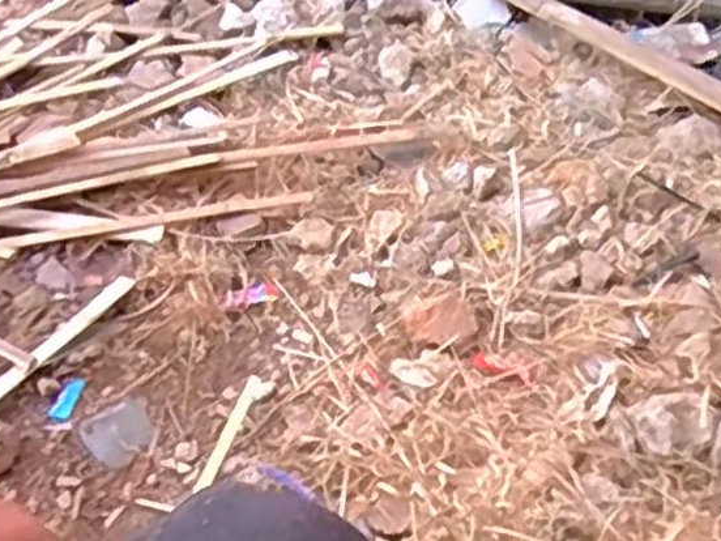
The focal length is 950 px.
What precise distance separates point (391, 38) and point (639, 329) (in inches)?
21.99

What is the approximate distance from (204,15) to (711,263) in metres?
0.747

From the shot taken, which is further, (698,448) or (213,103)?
(213,103)

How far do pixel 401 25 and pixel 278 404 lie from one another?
62.8cm

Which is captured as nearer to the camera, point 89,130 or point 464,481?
point 464,481

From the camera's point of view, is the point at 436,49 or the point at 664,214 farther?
the point at 436,49

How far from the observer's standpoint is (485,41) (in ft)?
4.352

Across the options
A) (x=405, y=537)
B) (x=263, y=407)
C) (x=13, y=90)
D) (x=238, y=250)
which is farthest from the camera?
(x=13, y=90)

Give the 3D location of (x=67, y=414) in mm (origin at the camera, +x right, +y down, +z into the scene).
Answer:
(-297, 146, 966)

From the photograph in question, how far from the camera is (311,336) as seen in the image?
103.5 cm

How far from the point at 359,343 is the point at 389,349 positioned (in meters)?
0.035

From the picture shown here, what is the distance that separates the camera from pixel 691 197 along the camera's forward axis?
45.40 inches

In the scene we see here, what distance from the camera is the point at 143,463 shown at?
0.944m

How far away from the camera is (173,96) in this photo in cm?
121.8

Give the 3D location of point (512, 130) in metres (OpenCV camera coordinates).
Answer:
(0.198, -0.183, 1.228)

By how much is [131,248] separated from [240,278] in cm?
12.6

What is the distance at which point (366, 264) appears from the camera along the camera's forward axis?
3.576 ft

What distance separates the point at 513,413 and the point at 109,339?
1.429 feet

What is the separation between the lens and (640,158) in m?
1.198

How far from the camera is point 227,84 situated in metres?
1.245

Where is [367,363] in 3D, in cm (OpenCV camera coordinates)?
(0.8, 9.8, 99.5)

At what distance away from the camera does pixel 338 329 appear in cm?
104.1

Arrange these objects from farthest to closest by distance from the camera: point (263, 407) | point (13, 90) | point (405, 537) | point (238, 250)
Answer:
point (13, 90)
point (238, 250)
point (263, 407)
point (405, 537)
